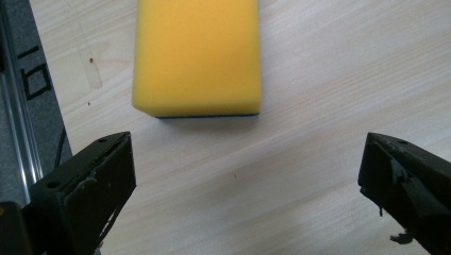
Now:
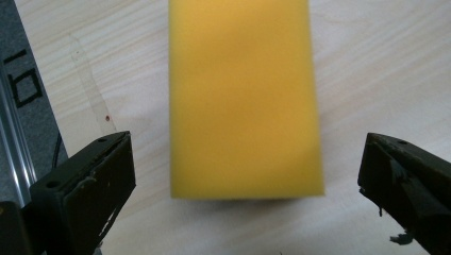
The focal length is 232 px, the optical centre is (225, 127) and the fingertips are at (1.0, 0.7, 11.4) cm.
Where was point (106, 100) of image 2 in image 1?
[91, 45]
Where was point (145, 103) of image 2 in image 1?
[123, 47]
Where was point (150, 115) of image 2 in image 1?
[127, 56]
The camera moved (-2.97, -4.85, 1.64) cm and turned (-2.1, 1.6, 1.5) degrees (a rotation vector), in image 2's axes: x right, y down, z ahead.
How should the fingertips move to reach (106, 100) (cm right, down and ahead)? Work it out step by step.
In image 1: (91, 45)
Lens distortion: small
Corrected for the turn = (91, 45) rotated by (2.1, -1.6, -1.5) degrees = (78, 38)
Disparity in y = 38 - 100 = -62 px
Pixels from centre = 38 - 127 = -89 px
Depth = (focal length * move down - pixels from centre * move ahead) / disparity = (232 * (-4.85) - (-89) * 1.64) / (-62) = (-1125.2 - (-145.96)) / (-62) = -979.24 / (-62) = 15.8 cm
Right of the camera = (x - centre x) * depth / focal length = (106 - 225) * 15.8 / 232 = -8.1 cm
Down from the camera = (y - centre y) * depth / focal length = (100 - 127) * 15.8 / 232 = -1.8 cm
From the fingertips = (right, down, depth) - fingertips = (-8.1, -1.8, 15.8) - (1.0, 0.7, 11.4) = (-9.1, -2.5, 4.4) cm
Is that point where the fingertips would close? no
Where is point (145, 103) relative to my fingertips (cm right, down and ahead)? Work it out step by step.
In image 1: (123, 47)
Lens distortion: small
Corrected for the turn = (123, 47) rotated by (2.1, -1.6, -1.5) degrees = (111, 39)
Disparity in y = 39 - 103 = -64 px
Pixels from centre = 39 - 127 = -88 px
Depth = (focal length * move down - pixels from centre * move ahead) / disparity = (232 * (-4.85) - (-88) * 1.64) / (-64) = (-1125.2 - (-144.32)) / (-64) = -980.88 / (-64) = 15.3 cm
Right of the camera = (x - centre x) * depth / focal length = (145 - 225) * 15.3 / 232 = -5.3 cm
Down from the camera = (y - centre y) * depth / focal length = (103 - 127) * 15.3 / 232 = -1.6 cm
From the fingertips = (right, down, depth) - fingertips = (-5.3, -1.6, 15.3) - (1.0, 0.7, 11.4) = (-6.3, -2.3, 3.9) cm
Is that point where the fingertips would close? no
